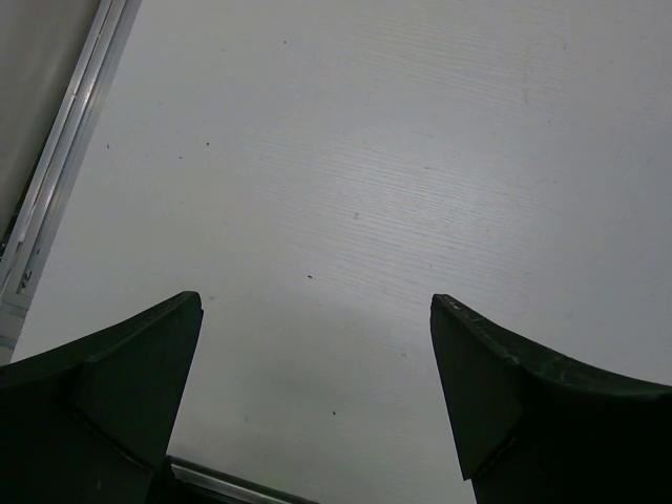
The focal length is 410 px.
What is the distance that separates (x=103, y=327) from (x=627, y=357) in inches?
17.41

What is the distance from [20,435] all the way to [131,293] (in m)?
0.32

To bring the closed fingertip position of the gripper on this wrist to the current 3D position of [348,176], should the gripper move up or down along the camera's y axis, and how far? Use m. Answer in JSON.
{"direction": "up", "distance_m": 0.086}

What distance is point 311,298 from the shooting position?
351mm

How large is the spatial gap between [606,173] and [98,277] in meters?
0.45

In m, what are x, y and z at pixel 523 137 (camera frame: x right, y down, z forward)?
(0.172, -0.105, 0.360)

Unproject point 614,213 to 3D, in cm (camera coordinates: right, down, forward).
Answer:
(24.5, -3.6, 34.8)

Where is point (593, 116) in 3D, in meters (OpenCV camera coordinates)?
(0.234, -0.123, 0.360)

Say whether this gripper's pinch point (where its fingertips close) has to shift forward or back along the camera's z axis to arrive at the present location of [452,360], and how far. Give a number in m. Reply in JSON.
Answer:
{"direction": "back", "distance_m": 0.026}

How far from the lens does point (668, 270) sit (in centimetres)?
34.1

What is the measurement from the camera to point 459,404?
116 mm

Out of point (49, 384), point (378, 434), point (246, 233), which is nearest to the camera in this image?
point (49, 384)

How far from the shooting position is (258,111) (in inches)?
14.70

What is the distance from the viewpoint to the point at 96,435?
0.09 metres

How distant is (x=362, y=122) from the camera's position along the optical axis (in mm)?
368

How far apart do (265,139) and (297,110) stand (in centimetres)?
3.9

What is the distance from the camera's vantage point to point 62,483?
0.08 meters

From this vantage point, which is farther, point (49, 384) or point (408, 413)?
point (408, 413)

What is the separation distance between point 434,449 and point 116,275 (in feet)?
1.01

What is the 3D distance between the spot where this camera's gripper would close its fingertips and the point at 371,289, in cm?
20.5

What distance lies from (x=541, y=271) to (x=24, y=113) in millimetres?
505

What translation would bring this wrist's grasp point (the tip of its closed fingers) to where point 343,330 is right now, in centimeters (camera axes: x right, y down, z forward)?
(1.9, 4.5, 19.7)

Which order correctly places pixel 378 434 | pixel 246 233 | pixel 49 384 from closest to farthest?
pixel 49 384, pixel 378 434, pixel 246 233

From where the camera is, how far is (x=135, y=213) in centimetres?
36.8

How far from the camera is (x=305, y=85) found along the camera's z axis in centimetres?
37.4

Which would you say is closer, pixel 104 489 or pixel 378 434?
pixel 104 489

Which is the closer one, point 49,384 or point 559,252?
point 49,384
